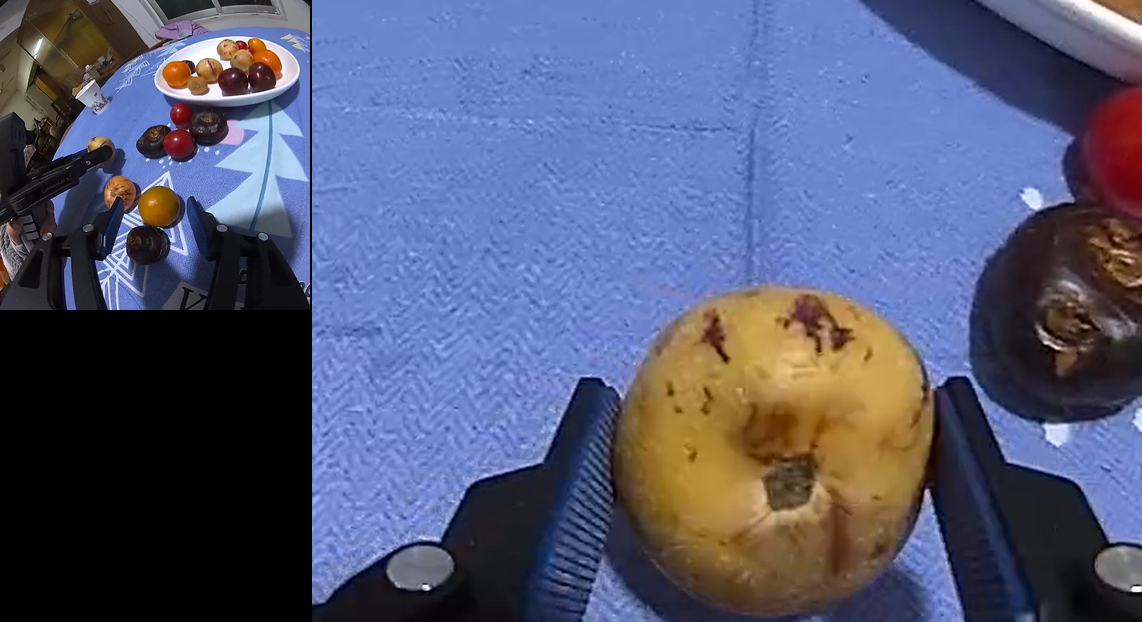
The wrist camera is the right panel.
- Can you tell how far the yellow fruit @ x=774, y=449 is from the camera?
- 10.2 centimetres.
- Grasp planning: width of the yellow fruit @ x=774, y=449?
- 4.1 centimetres.
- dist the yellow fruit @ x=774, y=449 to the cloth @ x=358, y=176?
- 11.6 centimetres.
